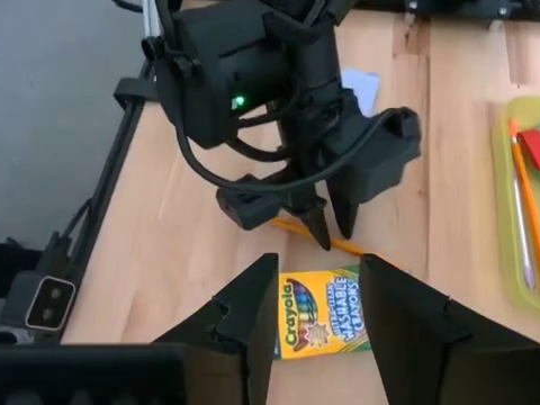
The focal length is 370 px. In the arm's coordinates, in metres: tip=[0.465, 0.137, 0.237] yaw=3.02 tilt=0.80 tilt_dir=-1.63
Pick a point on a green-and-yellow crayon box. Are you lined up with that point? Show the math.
Green-and-yellow crayon box: pixel (322, 330)
Where the gripper would land if lowered straight down: (317, 336)
Gap right in the picture ~ 0.004 m
Gap up in the picture ~ 0.006 m
Picture right, in the arm's axes = (cos(yaw), sin(yaw)) = (cos(3.02), sin(3.02)) = (-0.993, 0.121)
Picture up, in the arm's axes = (-sin(yaw), cos(yaw)) = (-0.121, -0.993)
Move = gap right * picture right + gap up * picture up = 0.004 * (-0.993, 0.121) + 0.006 * (-0.121, -0.993) = (-0.005, -0.005) m
New position = tip + move = (0.465, 0.137) + (-0.005, -0.005) = (0.460, 0.132) m
Distance to move = sqrt((-0.005)**2 + (-0.005)**2) = 0.007 m
Lined up (within 0.02 m)? 0.007 < 0.02, so yes
